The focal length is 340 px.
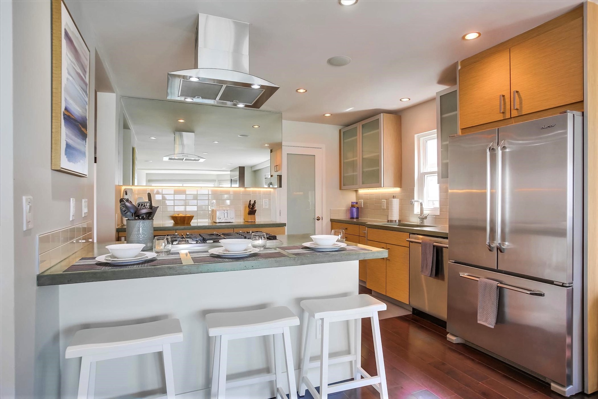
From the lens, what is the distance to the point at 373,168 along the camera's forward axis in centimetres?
463

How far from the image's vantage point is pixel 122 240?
3420 mm

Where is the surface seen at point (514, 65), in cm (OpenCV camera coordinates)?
(159, -99, 251)

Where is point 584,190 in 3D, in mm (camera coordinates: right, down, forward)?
(1778, -56, 2111)

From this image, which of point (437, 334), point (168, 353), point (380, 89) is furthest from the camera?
point (380, 89)

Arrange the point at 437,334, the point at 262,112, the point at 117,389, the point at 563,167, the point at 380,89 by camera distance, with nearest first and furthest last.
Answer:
the point at 117,389 → the point at 563,167 → the point at 437,334 → the point at 380,89 → the point at 262,112

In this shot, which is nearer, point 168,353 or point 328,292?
point 168,353

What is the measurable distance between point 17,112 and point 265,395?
72.4 inches

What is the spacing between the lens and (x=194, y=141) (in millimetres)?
4281

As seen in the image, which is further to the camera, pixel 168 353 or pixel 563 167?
pixel 563 167

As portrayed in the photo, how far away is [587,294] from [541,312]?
273mm

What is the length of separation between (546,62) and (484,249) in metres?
1.36

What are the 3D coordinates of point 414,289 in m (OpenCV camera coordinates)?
(1.21, 0.94, 3.55)

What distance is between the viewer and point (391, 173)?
4.51m

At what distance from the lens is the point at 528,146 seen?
2.28 meters

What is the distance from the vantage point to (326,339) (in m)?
1.75

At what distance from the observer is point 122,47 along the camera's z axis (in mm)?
2668

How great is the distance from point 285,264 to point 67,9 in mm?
1684

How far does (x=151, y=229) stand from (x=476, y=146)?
243cm

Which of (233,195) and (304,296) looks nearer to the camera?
(304,296)

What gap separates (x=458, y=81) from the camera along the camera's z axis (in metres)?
3.01

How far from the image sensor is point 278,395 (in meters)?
1.93

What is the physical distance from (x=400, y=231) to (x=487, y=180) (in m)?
1.33
